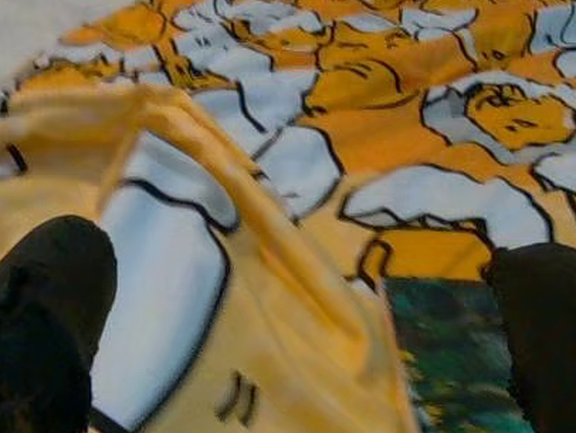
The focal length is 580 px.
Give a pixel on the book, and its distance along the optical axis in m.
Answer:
(458, 395), 0.278 m

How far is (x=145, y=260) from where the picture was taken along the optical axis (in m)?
0.251

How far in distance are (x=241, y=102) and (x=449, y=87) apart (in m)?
0.225

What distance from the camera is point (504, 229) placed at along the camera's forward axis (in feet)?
1.314

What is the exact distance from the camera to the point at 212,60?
0.631 metres

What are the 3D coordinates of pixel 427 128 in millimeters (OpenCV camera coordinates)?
(127, -81, 529)

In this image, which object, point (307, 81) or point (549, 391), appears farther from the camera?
point (307, 81)

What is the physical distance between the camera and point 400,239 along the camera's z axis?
385 mm

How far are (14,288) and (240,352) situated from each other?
184mm

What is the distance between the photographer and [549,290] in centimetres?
8.9

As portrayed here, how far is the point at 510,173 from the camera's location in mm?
466

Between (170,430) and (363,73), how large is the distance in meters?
0.440

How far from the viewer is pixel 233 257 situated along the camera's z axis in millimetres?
273

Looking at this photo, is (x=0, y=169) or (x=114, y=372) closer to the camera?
(x=114, y=372)

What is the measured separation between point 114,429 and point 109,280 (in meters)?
0.132

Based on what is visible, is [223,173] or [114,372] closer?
[114,372]

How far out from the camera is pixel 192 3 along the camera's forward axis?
32.82 inches

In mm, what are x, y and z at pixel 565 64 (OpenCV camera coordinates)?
(327, -180, 689)
